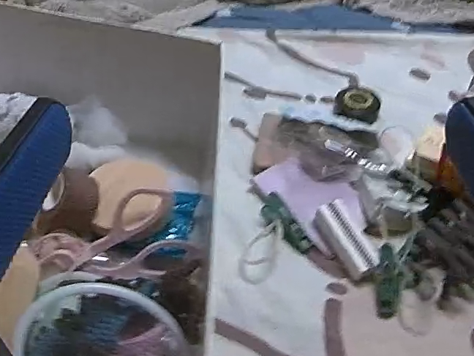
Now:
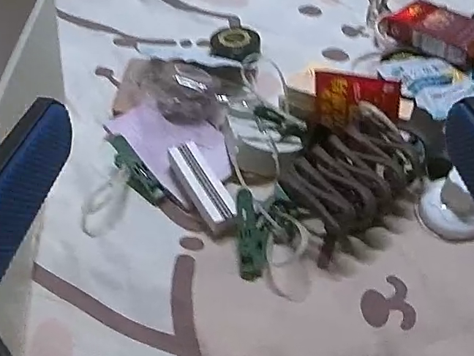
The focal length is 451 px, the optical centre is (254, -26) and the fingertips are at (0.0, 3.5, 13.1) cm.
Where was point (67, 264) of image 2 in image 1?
[231, 309]
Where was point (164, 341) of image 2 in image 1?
out of view
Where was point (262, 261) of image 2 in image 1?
[397, 304]
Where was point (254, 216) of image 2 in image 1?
[393, 266]
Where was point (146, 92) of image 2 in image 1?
[292, 151]
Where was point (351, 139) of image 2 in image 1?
[469, 201]
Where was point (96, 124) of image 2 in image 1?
[239, 176]
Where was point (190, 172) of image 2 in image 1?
[337, 227]
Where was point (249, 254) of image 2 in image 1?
[389, 298]
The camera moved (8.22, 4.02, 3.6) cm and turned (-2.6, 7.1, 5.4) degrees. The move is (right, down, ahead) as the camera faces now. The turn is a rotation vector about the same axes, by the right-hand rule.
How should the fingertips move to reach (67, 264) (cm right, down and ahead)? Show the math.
Match in image 1: (231, 309)
Lens distortion: too large to triangulate
Depth ≈ 20.4 cm
Right of the camera ≈ -10.8 cm
Down from the camera ≈ 16.8 cm
Offset = (right, down, depth) - fingertips = (-10.8, 16.8, 20.4) - (0.0, 3.5, 13.1) = (-10.8, 13.3, 7.3) cm
Would closing now pinch that exact spot? no
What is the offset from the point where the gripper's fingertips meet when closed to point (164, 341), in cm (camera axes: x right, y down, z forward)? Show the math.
Match in image 1: out of view, so can't triangulate
Depth ≈ 16.9 cm
Right of the camera ≈ -4.5 cm
Down from the camera ≈ 18.7 cm
Offset = (right, down, depth) - fingertips = (-4.5, 18.7, 16.9) - (0.0, 3.5, 13.1) = (-4.5, 15.2, 3.8) cm
Would closing now pinch that exact spot? no
